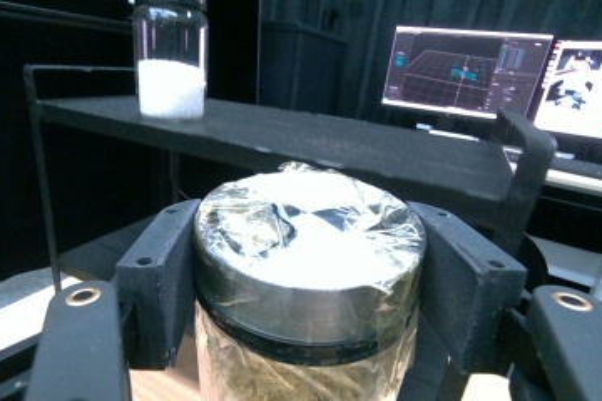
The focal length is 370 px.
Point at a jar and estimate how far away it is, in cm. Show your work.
Pixel: (171, 29)
Edge pixels: (136, 60), (206, 60)
Span in pixels = 206 - 136 = 70 px
True span ~ 5.6 cm
Distance from the camera = focal length * true span / span in pixels = 370 * 5.6 / 70 = 29.6 cm
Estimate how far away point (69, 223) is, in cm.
139.9
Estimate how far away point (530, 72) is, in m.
1.68
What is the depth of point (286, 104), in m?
1.78
